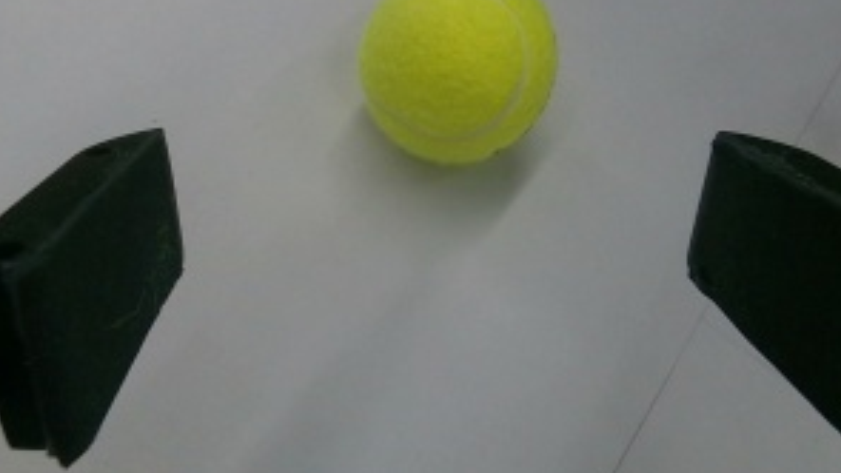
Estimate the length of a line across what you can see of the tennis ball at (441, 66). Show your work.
Physical span ≈ 6.1 cm
Edges: (366, 87), (553, 36)
Span in pixels = √((553 − 366)² + (87 − 36)²) = 194 px
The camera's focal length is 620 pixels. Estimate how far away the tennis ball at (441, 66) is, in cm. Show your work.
Depth = focal length × physical span ÷ span in pixels = 620 × 6.1 ÷ 194 = 19.5 cm
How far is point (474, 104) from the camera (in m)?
0.184
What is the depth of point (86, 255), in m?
0.074
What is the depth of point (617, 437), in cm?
18.2
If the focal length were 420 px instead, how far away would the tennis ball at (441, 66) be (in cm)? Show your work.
Depth = focal length × physical span ÷ span in pixels = 420 × 6.1 ÷ 194 = 13.2 cm
